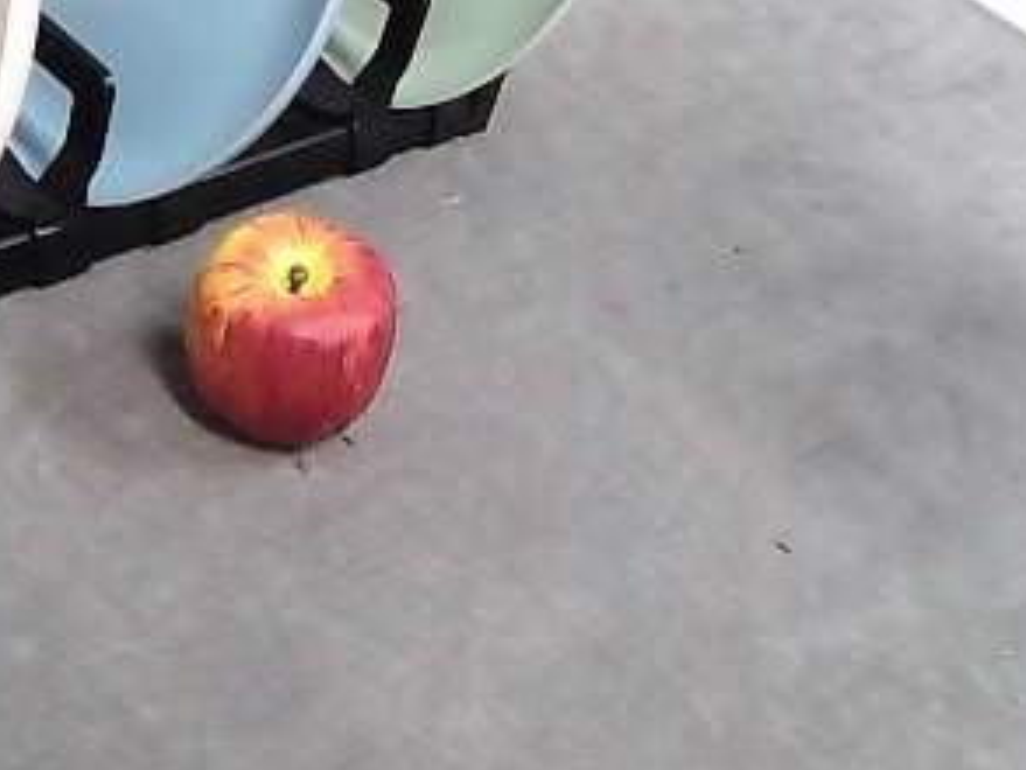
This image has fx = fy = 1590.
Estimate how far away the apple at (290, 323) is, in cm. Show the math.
Physical size ~ 7.6 cm
Edges: (252, 438), (324, 223)
Size in pixels = sqrt((324 - 252)**2 + (438 - 223)**2) = 227 px
Depth = focal length * physical size / size in pixels = 1590 * 7.6 / 227 = 53.2 cm
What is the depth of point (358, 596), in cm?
51.5
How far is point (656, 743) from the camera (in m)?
0.51
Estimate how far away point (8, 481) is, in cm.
51.0
